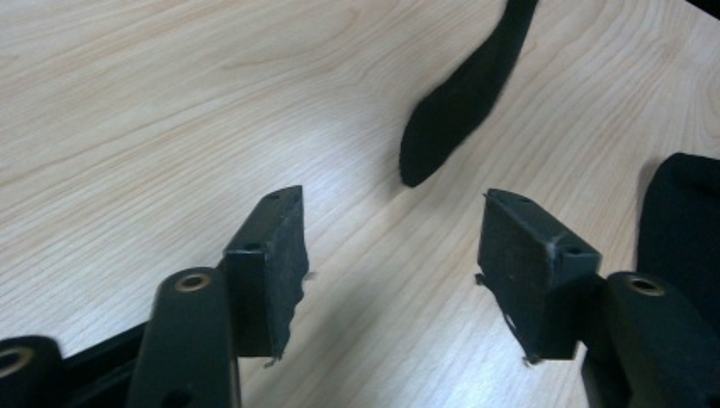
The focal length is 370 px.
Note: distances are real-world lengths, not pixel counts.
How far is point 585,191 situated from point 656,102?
12.5 cm

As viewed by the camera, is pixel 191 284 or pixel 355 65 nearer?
pixel 191 284

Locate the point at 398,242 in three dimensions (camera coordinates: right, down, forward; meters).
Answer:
(0.016, 0.016, 0.158)

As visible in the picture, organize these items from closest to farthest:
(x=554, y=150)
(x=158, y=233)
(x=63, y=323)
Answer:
(x=63, y=323), (x=158, y=233), (x=554, y=150)

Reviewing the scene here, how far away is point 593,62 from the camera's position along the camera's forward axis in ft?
0.882

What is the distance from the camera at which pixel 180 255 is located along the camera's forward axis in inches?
5.35

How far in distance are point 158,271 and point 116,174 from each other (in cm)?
4.7

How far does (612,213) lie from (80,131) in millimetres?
256

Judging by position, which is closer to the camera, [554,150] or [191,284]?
[191,284]

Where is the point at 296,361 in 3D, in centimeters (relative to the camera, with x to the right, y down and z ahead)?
(-2.2, 5.4, 12.6)

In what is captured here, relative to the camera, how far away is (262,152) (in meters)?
0.167

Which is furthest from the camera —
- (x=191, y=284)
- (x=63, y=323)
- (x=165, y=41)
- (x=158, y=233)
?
(x=165, y=41)

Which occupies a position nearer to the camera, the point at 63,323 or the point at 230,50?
the point at 63,323

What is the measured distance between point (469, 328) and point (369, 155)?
0.089m

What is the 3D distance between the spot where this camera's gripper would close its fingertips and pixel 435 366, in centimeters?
5.9

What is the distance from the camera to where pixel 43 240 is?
128 millimetres

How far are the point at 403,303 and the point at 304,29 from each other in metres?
0.166

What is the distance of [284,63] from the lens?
19.9cm

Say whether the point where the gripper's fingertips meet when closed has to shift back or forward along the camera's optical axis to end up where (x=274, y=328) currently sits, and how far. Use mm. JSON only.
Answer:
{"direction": "back", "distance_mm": 39}

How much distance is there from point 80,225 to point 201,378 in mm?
119

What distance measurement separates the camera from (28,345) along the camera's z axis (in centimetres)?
5.5

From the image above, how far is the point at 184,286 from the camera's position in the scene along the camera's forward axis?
0.225 feet

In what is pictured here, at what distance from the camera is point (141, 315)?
0.404ft

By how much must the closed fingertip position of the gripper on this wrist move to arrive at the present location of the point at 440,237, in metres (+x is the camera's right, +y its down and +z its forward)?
(0.026, 0.007, 0.050)

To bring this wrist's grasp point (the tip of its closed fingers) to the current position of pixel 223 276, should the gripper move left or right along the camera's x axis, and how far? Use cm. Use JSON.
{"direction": "left", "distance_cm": 3.6}

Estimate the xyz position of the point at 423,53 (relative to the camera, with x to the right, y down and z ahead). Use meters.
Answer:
(0.039, -0.094, 0.229)

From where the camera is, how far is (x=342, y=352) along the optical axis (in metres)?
0.131
